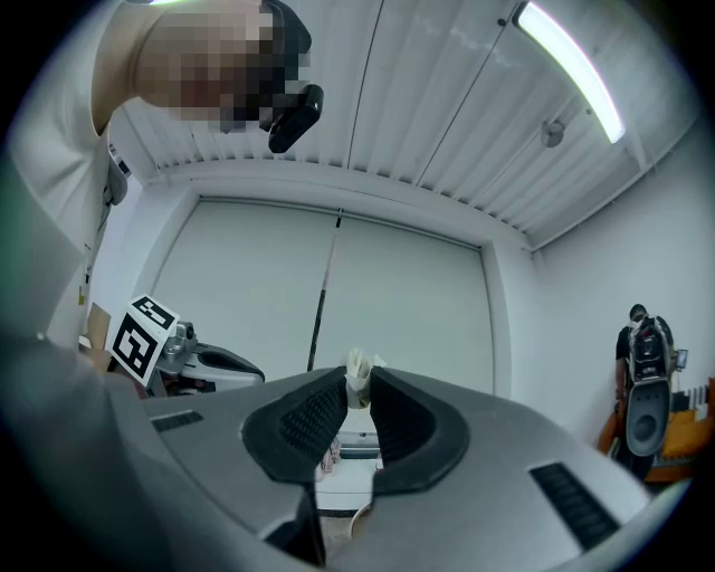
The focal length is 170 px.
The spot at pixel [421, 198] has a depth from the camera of 1.63 m.
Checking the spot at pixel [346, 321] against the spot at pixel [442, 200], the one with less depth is the spot at pixel [346, 321].
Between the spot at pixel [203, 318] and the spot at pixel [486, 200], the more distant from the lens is the spot at pixel [486, 200].
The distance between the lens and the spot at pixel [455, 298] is 1.59 m.
